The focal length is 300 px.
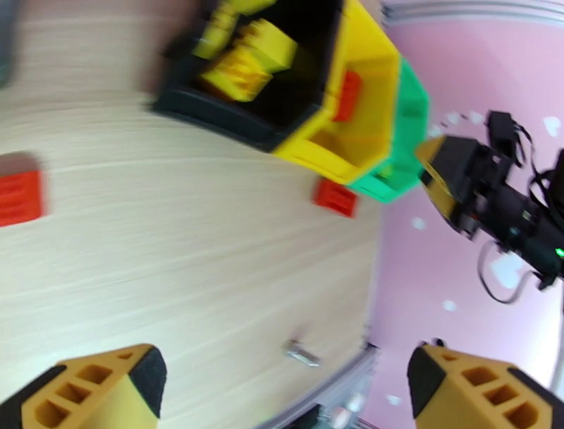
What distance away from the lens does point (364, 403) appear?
26.09 inches

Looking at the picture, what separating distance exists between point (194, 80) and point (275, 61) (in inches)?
3.04

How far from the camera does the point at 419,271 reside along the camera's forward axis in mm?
535

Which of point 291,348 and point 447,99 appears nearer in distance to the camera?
point 291,348

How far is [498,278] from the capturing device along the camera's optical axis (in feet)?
1.366

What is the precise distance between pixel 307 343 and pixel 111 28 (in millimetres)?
445

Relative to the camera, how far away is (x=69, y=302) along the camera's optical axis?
0.576ft

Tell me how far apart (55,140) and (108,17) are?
0.103 metres

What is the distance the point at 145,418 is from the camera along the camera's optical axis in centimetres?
6.7

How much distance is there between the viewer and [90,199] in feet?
0.593

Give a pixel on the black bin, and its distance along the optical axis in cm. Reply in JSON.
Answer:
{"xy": [211, 116], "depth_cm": 20.2}

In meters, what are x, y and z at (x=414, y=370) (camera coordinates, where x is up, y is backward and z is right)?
(-0.054, -0.088, 0.047)

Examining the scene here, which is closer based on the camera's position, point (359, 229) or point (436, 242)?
point (359, 229)

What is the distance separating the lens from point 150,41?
18.3cm

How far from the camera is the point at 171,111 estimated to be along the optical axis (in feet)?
0.598

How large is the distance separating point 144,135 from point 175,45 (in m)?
0.079

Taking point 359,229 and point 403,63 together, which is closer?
point 403,63

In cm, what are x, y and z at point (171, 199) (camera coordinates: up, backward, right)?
(1.8, -23.0, -9.2)
